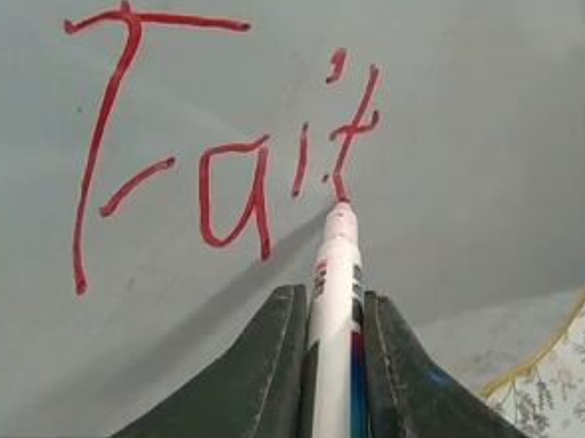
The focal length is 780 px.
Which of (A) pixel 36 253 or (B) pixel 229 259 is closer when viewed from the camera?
(A) pixel 36 253

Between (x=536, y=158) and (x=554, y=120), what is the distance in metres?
0.015

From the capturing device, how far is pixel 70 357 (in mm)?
168

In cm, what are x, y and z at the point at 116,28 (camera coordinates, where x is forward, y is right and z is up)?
(12.5, -2.8, 3.0)

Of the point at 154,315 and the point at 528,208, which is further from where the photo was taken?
the point at 528,208

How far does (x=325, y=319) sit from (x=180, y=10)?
0.057 m

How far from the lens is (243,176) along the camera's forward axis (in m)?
0.167

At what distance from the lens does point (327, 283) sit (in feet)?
0.481

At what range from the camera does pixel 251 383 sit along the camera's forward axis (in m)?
0.096

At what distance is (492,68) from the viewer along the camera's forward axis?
0.204 meters

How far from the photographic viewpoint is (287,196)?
181mm

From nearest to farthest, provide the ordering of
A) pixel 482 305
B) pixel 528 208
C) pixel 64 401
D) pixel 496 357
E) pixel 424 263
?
pixel 64 401 → pixel 424 263 → pixel 528 208 → pixel 482 305 → pixel 496 357

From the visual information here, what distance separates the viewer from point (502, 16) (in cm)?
19.2

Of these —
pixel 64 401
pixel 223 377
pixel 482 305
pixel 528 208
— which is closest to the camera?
pixel 223 377

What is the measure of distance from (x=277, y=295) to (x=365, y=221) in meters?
0.077

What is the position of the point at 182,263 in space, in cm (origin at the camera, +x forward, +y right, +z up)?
(17.2, -2.4, -1.0)

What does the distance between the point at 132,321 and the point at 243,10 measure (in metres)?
0.074

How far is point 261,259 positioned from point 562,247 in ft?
0.611

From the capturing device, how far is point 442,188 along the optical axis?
22.6 cm

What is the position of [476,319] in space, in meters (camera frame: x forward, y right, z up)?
(0.314, 0.075, -0.041)

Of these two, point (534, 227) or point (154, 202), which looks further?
point (534, 227)

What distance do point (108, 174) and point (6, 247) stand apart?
0.022 meters

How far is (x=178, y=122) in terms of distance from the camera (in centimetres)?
14.6
